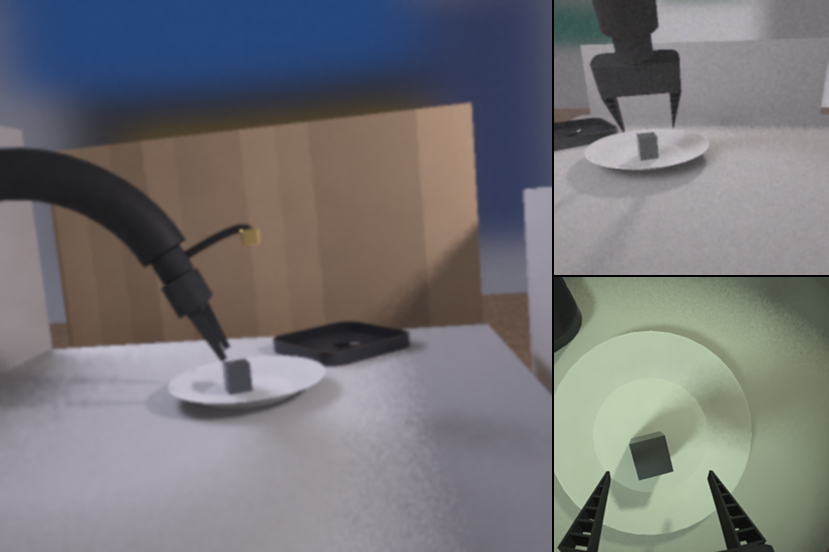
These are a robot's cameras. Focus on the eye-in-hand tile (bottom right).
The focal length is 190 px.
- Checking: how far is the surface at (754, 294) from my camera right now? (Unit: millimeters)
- 266 millimeters.
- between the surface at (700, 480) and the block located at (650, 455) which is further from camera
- The surface at (700, 480).
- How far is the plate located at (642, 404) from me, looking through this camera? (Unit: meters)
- 0.212 meters.
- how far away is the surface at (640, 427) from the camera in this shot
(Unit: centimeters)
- 21.2 centimeters.
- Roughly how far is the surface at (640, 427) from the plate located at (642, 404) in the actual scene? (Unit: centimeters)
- 2.8 centimeters.
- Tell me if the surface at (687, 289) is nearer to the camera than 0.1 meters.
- No.
